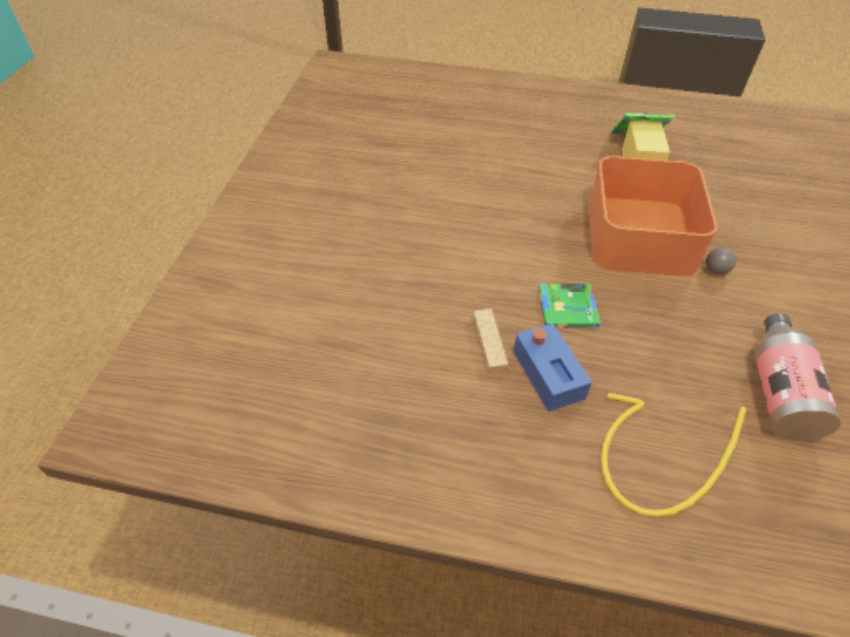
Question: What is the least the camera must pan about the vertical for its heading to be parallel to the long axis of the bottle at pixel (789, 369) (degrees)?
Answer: 8

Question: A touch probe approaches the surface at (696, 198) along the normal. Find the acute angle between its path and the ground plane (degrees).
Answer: 0

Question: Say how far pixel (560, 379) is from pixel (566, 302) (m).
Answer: 0.152

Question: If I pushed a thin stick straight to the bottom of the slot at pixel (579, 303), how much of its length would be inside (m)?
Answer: 0.004

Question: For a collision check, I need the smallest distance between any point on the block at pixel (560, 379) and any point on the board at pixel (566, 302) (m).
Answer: 0.022

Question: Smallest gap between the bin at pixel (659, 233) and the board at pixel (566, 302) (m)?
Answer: 0.048

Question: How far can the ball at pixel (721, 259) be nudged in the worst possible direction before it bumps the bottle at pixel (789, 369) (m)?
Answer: 0.103

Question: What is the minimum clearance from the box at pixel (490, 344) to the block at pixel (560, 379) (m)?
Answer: 0.015

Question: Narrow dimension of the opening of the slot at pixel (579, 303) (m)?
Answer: 0.025

